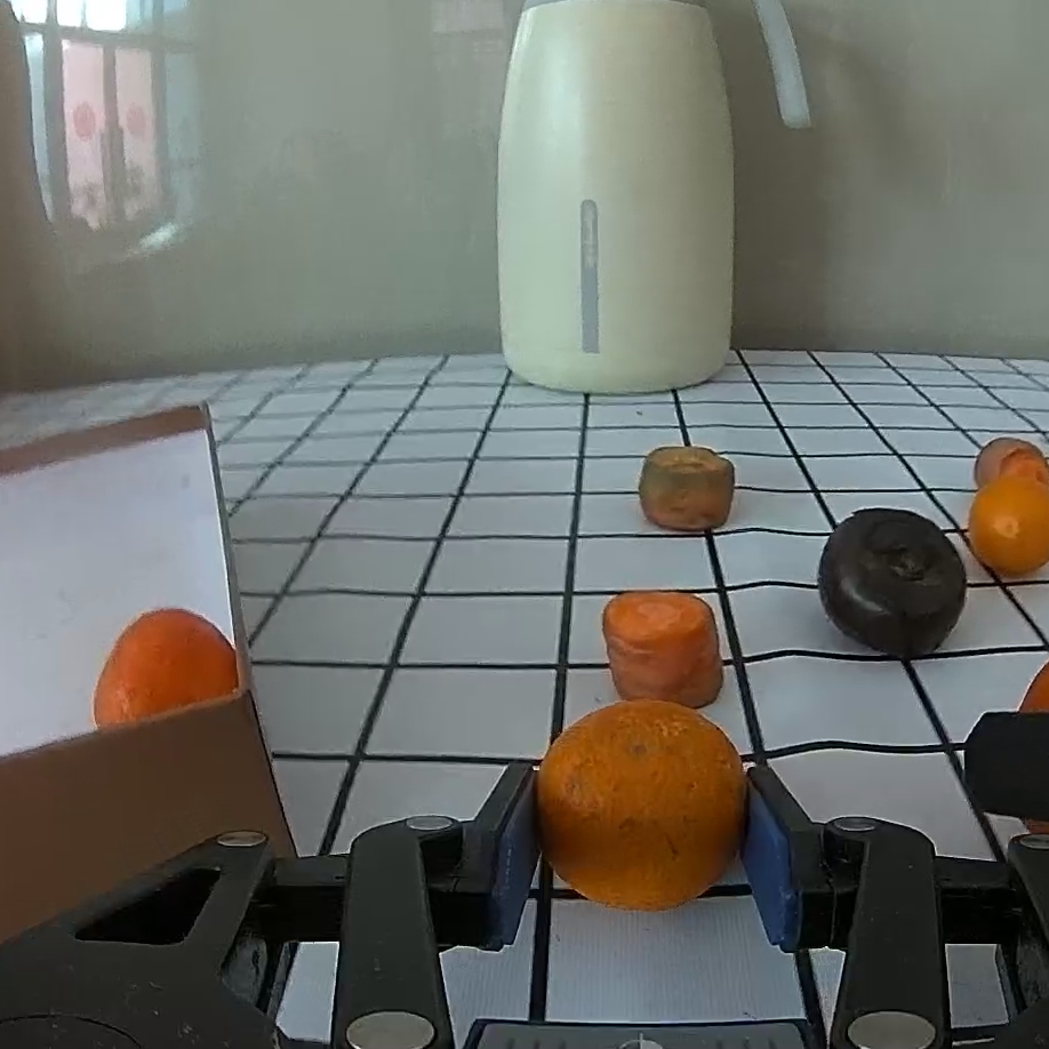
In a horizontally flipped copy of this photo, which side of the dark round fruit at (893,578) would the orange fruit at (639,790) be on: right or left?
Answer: Right
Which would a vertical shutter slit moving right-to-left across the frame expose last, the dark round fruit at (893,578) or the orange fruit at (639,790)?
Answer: The orange fruit
